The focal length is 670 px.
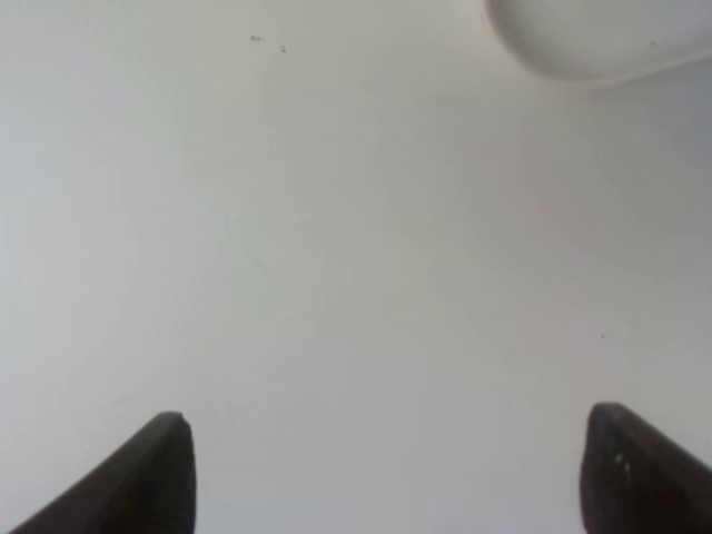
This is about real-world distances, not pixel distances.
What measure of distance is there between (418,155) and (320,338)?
7.3 centimetres

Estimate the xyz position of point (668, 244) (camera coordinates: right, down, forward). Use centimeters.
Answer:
(10.7, -0.7, 23.3)

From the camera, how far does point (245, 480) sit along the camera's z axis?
0.842ft

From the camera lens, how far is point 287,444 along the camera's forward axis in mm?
253

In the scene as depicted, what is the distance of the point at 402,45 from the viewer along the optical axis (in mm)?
214

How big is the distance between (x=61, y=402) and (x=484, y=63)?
18.7 cm

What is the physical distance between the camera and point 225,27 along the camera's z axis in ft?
0.693

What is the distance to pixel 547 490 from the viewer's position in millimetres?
259

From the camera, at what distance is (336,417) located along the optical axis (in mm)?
250

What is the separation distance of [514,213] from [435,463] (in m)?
0.099

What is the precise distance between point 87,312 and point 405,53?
0.139 metres

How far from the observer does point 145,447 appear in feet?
0.317

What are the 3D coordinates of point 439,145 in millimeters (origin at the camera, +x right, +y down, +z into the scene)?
(28, -39, 223)

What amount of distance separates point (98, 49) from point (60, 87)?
0.017 m

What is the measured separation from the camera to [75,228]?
0.749 feet

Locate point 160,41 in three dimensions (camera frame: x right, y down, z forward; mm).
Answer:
(-61, -69, 212)

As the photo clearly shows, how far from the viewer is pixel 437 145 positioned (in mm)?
223

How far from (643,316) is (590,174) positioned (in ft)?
0.182
